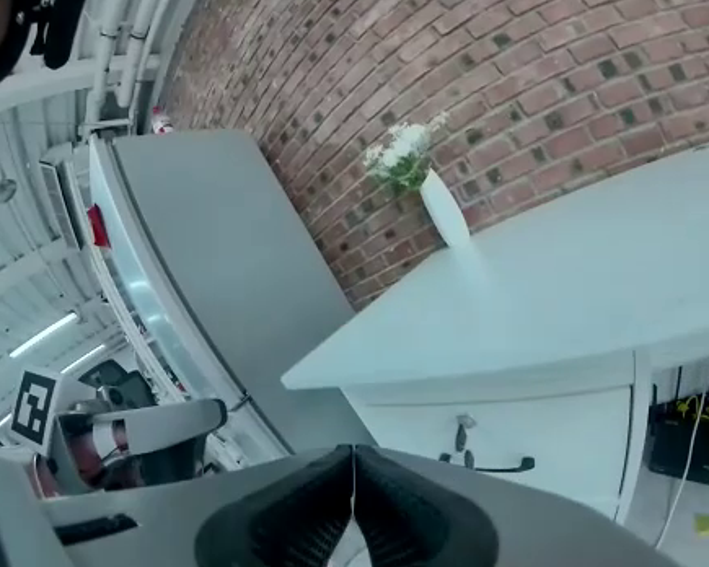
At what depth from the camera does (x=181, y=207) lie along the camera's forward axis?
581 mm

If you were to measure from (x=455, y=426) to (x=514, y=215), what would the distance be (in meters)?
0.565

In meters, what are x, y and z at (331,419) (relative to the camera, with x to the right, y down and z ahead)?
(-0.070, 0.406, 0.660)

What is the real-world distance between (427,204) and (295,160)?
1.782ft

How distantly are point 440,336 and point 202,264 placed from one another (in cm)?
60.0

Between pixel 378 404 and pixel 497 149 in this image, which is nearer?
pixel 378 404

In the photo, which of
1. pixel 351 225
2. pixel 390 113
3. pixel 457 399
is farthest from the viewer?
pixel 351 225

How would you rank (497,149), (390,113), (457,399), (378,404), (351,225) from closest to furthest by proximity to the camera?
(457,399) → (378,404) → (497,149) → (390,113) → (351,225)

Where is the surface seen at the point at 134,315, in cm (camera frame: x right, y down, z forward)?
(-88.3, 9.2, 78.9)

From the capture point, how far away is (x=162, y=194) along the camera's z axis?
21.67 inches

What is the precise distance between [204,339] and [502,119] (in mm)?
877

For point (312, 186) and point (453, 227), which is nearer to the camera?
point (453, 227)

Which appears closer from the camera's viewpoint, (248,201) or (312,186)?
(248,201)

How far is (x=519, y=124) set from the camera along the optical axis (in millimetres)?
486

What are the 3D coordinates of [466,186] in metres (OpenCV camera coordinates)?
(0.293, -0.264, 0.614)

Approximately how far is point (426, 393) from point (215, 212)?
70.7cm

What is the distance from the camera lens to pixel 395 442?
299 millimetres

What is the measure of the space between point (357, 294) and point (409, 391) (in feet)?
2.370

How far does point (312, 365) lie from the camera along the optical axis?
282 millimetres

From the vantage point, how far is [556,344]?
0.104m

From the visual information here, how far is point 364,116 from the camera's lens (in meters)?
0.689

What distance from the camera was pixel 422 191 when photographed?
0.608m

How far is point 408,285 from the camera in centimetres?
45.0
